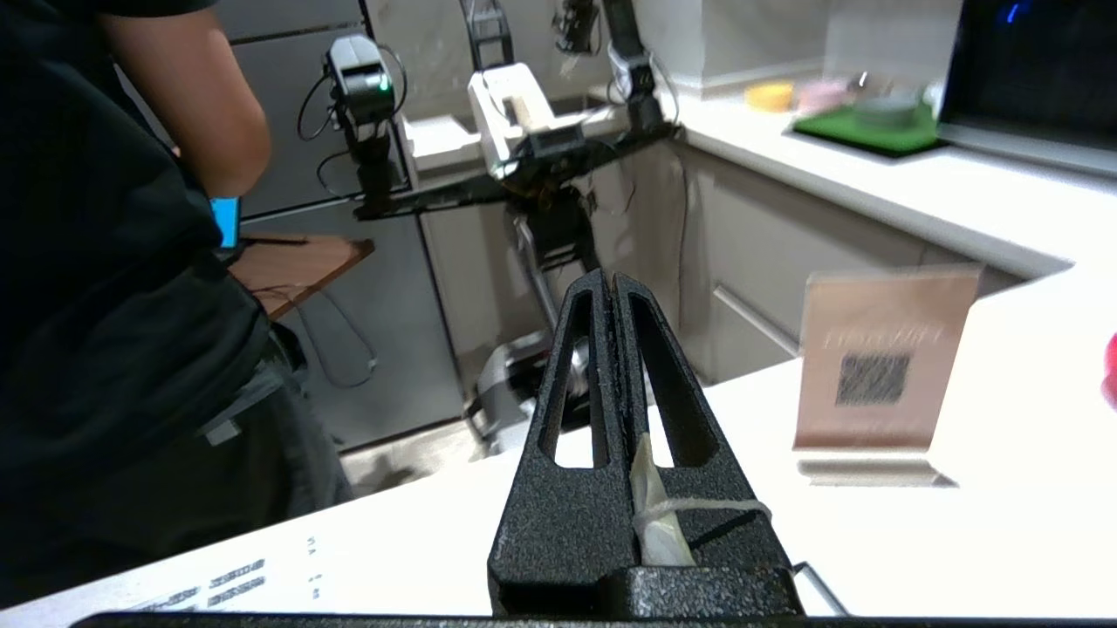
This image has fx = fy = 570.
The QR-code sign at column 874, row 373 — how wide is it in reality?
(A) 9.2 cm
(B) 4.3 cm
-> (B) 4.3 cm
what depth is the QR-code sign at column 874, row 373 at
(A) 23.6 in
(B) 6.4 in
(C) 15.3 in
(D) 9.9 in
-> (C) 15.3 in
